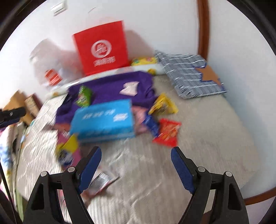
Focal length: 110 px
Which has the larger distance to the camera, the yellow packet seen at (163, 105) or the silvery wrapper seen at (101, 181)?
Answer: the yellow packet
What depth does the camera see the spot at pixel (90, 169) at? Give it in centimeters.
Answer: 7.7 centimeters
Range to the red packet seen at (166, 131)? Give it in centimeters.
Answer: 23.6 centimeters
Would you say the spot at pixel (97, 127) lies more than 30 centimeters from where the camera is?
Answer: nope
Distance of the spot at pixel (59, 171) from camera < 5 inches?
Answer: nope
